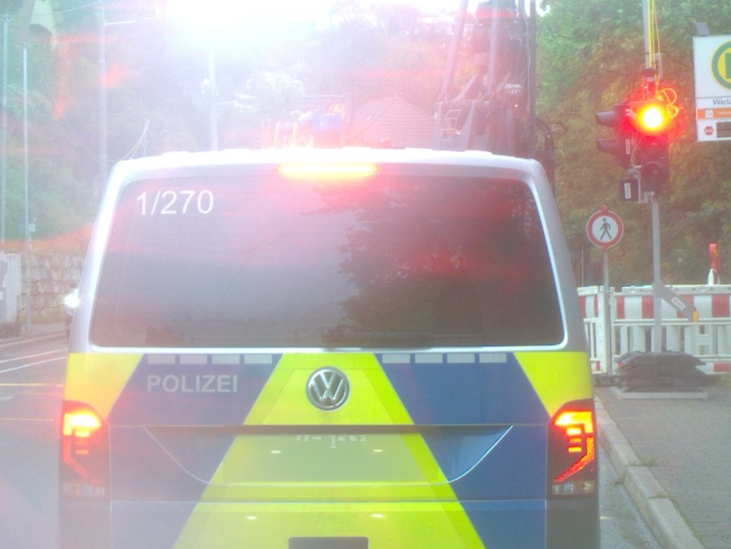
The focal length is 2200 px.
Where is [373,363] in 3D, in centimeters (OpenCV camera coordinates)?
(3, 28, 698)

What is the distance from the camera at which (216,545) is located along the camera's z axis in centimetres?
701

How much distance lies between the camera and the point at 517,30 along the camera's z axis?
2246 inches

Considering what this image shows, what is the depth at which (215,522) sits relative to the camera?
6.96 meters

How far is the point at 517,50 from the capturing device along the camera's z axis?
5797cm

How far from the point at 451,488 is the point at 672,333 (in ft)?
52.0

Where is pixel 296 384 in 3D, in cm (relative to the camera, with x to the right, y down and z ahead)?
(-22, 35, 699)

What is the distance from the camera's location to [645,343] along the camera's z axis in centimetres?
2636

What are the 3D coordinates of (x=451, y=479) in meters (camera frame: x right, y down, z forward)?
(0.27, 0.65, 7.00)

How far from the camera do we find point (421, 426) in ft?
22.9

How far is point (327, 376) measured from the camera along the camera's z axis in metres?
6.99

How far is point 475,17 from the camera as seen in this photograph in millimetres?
57726

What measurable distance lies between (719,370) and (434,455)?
17379mm

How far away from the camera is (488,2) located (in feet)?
189
